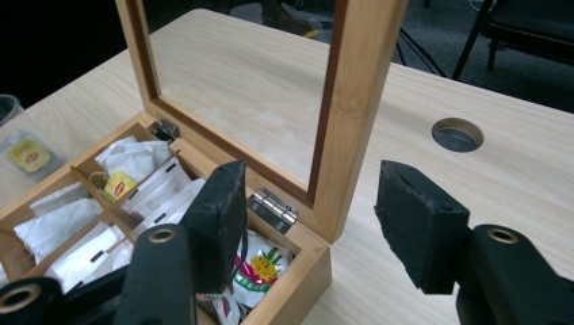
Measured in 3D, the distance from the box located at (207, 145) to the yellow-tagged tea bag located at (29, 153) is 25.0cm.
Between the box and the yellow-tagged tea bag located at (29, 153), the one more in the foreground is the box.
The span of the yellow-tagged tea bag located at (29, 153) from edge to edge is 3.6cm.
